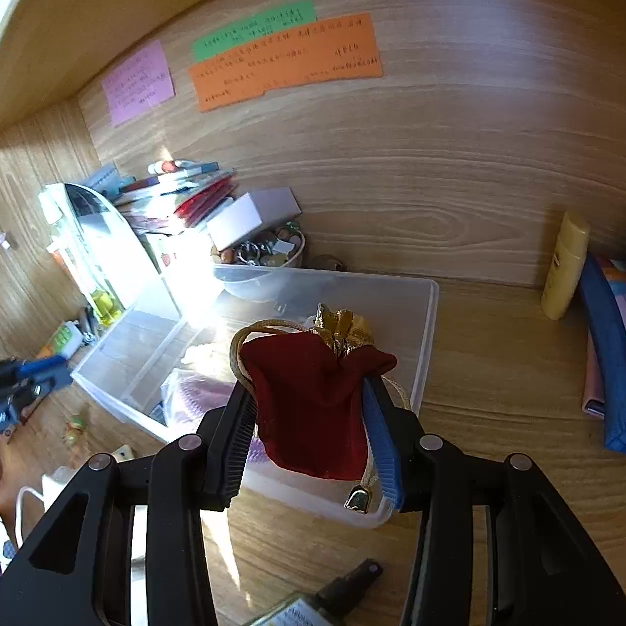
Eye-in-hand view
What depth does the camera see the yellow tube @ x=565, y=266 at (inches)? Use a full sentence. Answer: The estimated depth of the yellow tube @ x=565, y=266 from the camera is 7.6in.
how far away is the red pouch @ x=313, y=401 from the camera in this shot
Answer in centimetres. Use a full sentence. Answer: Measured from the camera, the red pouch @ x=313, y=401 is 11.1cm away.
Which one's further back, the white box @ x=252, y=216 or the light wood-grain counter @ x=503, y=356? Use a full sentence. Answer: Between the white box @ x=252, y=216 and the light wood-grain counter @ x=503, y=356, the one lying at greater depth is the white box.
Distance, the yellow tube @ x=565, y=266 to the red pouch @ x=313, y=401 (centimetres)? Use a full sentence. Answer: The 3D distance between the yellow tube @ x=565, y=266 and the red pouch @ x=313, y=401 comes to 24.4cm.
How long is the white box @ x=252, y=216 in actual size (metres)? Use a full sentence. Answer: End to end, the white box @ x=252, y=216 spans about 0.100m.
